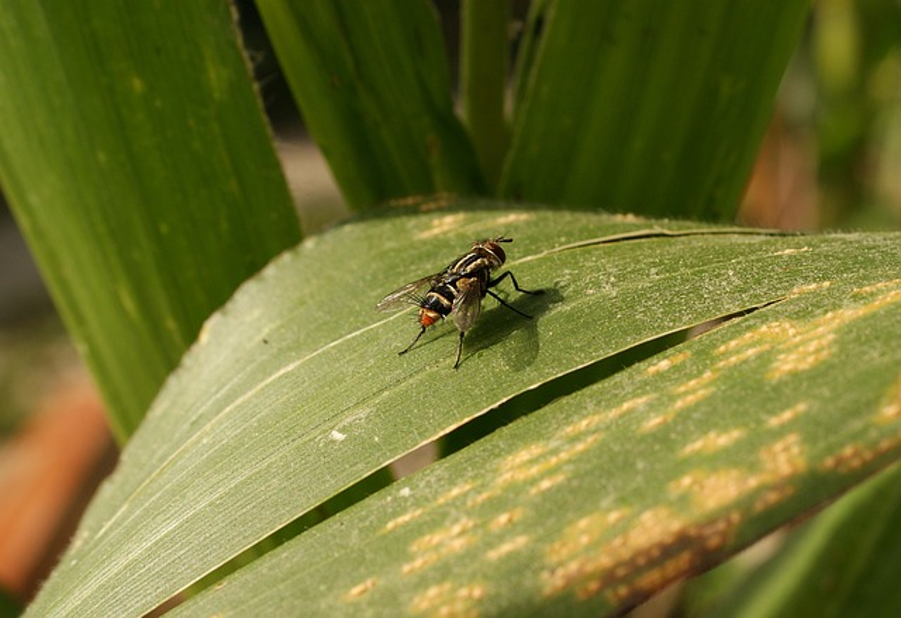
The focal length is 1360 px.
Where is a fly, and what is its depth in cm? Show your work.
Pixel: (456, 290)
Edge pixels: (379, 310), (506, 259)
Apparent size = √((506 − 379)² + (310 − 259)²) = 137 px
Real size ≈ 1.1 cm
Distance from the camera = focal length × real size / apparent size = 1360 × 1.1 / 137 = 10.9 cm
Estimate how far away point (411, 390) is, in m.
0.096
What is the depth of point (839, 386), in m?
0.080
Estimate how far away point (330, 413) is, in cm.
9.7
